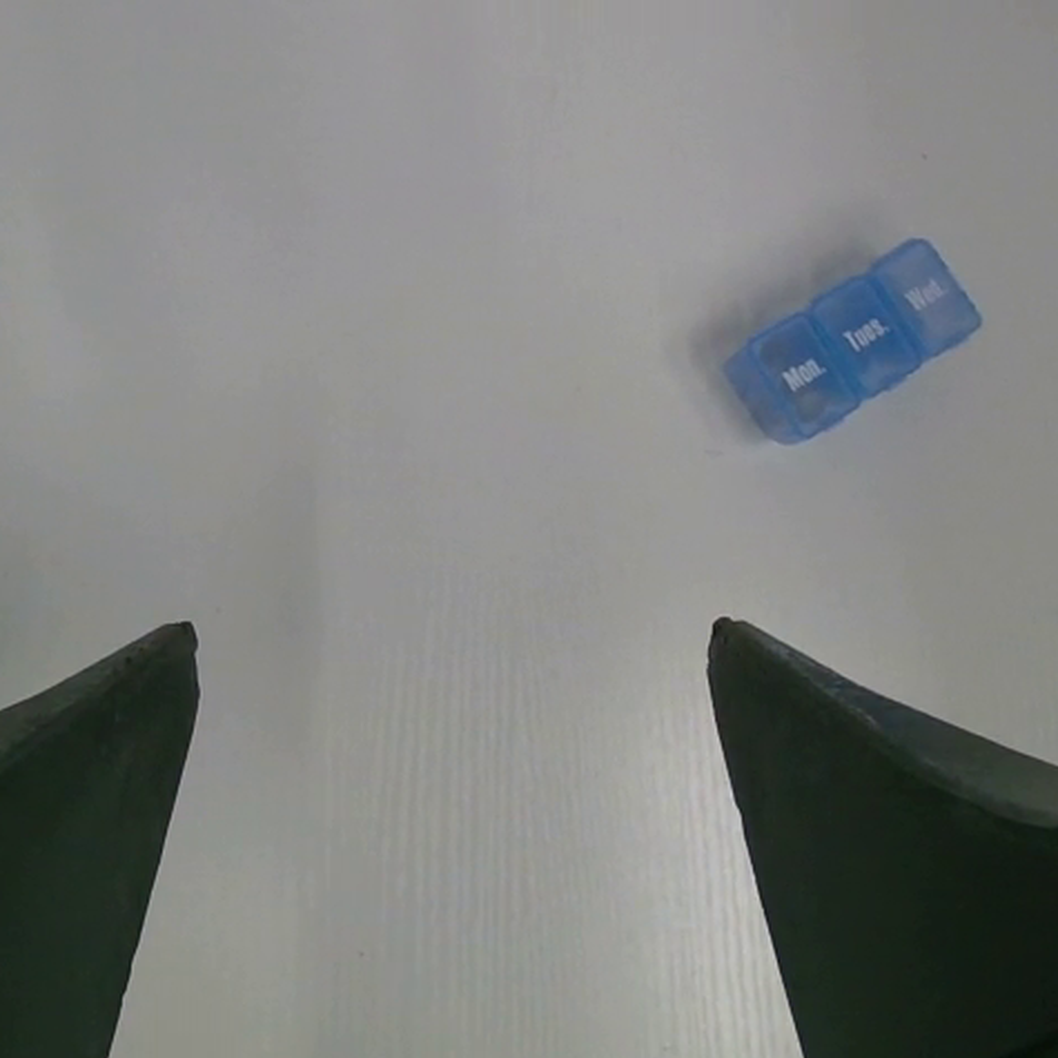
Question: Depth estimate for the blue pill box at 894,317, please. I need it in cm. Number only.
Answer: 29.4

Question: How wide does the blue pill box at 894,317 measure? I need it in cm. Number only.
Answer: 3.8

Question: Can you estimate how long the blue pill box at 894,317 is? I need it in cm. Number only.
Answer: 8.4

